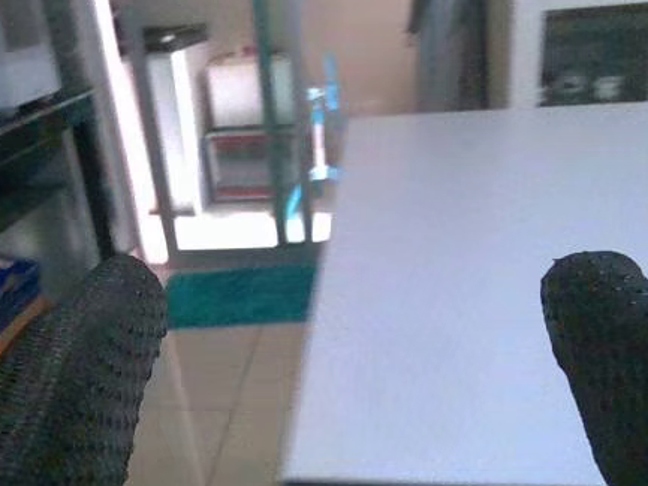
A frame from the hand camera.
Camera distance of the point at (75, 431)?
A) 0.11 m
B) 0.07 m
B) 0.07 m
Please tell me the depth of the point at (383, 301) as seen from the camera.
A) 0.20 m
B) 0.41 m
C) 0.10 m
B) 0.41 m
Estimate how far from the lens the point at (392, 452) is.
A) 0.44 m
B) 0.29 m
B) 0.29 m
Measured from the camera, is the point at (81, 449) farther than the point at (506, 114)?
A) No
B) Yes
A) No
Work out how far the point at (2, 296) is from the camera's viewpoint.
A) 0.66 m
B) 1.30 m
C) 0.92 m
C) 0.92 m
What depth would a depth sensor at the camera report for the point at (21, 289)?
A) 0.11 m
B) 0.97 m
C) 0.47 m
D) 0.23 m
B) 0.97 m
